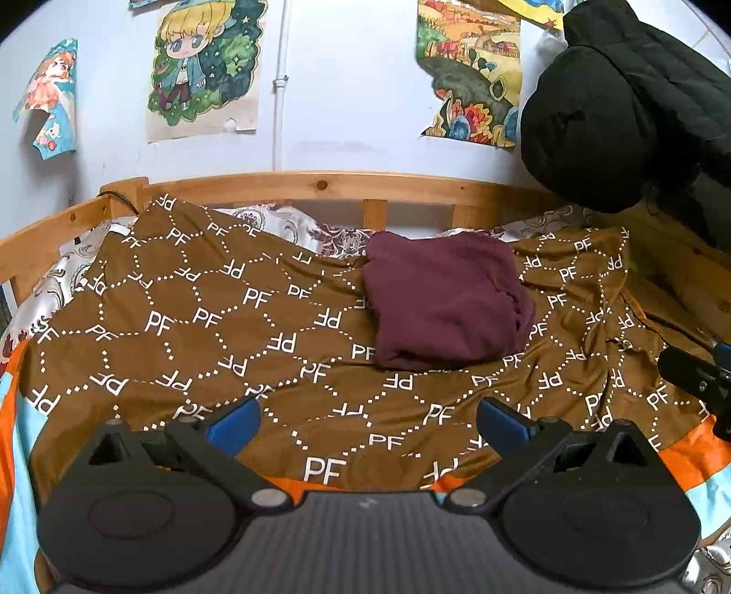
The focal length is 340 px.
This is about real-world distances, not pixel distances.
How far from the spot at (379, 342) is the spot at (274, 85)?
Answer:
Approximately 0.569 m
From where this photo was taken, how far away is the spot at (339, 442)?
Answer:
Approximately 0.283 m
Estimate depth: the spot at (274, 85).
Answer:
Approximately 0.558 m
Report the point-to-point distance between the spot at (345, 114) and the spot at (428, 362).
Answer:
Approximately 0.535 m
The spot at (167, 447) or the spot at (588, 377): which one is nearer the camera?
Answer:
The spot at (167, 447)
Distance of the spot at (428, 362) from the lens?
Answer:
Approximately 0.392 m
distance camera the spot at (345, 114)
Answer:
Approximately 0.613 m
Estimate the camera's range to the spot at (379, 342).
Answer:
Approximately 0.390 m
